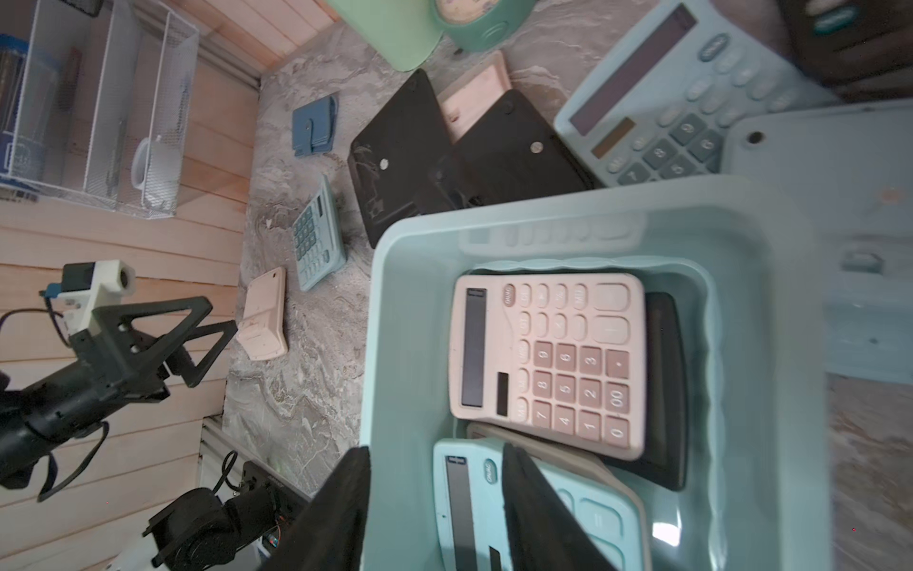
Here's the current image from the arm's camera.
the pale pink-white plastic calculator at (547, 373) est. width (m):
0.148
